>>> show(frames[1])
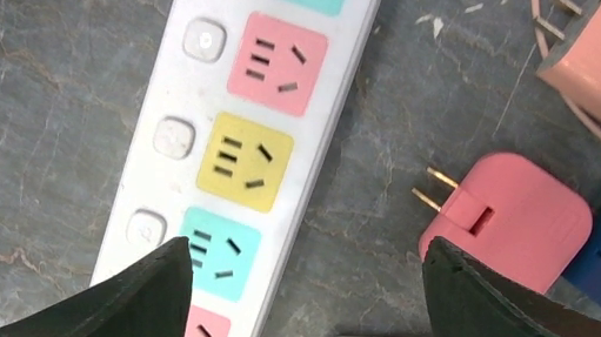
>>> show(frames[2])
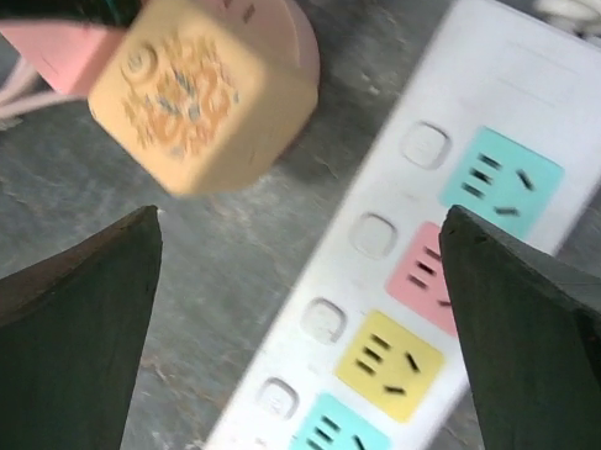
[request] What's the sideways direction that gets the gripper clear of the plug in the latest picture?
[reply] right
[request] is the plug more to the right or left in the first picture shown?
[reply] right
